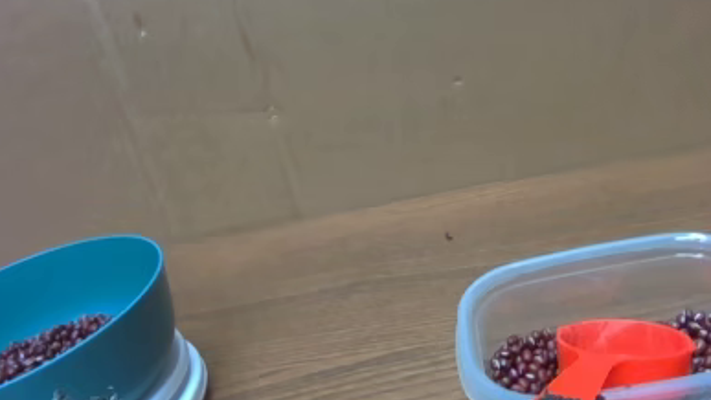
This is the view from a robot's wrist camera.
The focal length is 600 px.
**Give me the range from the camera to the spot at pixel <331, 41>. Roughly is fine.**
Roughly 59 centimeters.

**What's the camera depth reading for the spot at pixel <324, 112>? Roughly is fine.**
Roughly 62 centimeters.

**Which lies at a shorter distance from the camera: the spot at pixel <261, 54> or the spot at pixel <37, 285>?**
The spot at pixel <37, 285>.

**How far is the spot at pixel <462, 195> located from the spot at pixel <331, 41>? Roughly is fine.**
Roughly 20 centimeters.

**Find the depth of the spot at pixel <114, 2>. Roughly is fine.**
Roughly 60 centimeters.

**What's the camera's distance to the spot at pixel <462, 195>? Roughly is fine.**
Roughly 61 centimeters.

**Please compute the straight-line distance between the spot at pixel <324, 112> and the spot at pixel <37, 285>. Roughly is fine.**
Roughly 30 centimeters.

